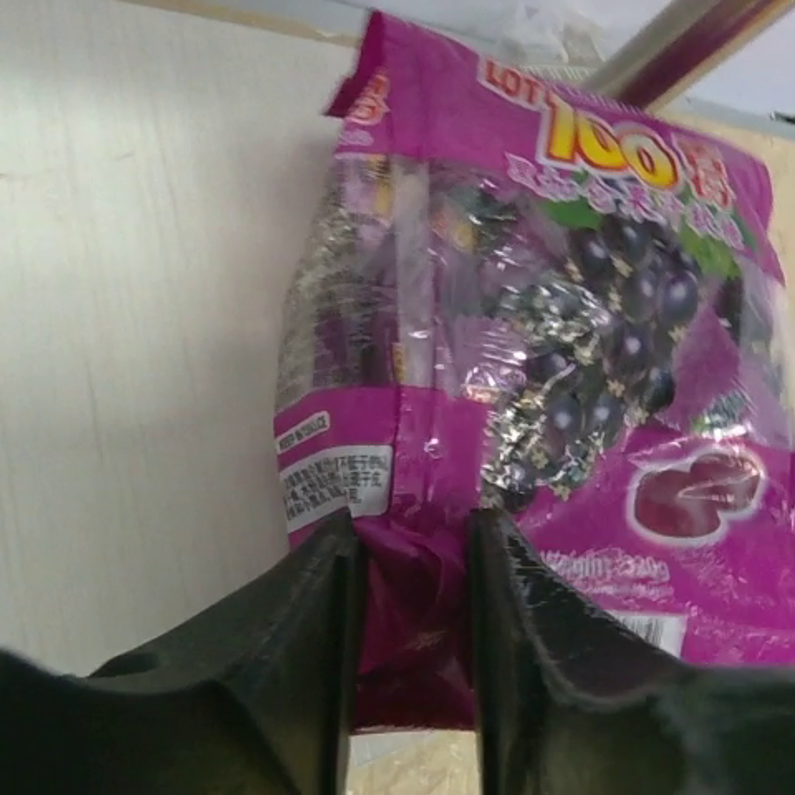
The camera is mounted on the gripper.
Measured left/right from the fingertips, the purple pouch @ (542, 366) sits 2.6 centimeters right.
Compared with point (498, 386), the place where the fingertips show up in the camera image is lower.
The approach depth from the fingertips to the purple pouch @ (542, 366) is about 2.7 centimeters.
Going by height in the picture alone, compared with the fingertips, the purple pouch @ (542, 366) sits higher.
